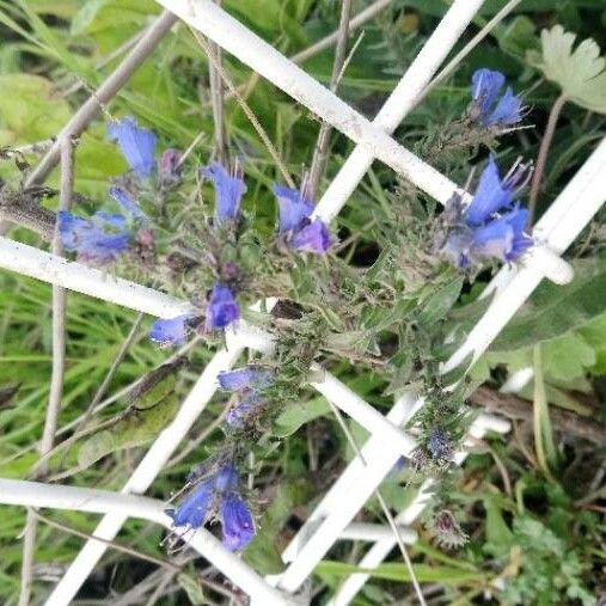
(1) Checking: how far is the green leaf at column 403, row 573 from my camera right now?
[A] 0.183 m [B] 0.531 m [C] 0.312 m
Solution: B
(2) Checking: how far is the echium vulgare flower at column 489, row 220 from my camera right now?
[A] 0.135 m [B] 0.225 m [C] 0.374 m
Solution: C
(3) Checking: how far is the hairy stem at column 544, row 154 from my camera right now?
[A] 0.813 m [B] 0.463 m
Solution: B
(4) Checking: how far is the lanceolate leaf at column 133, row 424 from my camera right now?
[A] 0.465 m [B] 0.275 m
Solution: A
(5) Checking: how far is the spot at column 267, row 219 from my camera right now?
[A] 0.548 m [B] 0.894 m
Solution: A
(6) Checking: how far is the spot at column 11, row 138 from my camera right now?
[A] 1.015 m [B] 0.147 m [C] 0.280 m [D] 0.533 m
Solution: D
